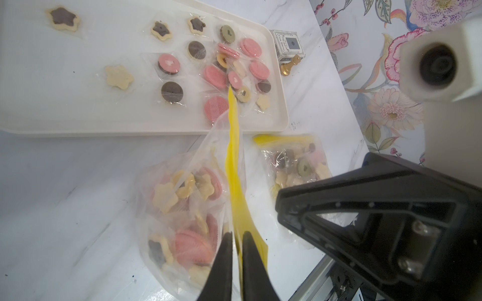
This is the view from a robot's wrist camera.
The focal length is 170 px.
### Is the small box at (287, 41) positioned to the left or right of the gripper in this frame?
right

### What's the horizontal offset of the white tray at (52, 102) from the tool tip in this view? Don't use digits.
left by twenty-one centimetres

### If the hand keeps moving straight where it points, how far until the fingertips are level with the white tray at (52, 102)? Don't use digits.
thirteen centimetres

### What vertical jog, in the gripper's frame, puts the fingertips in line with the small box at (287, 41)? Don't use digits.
up by twelve centimetres

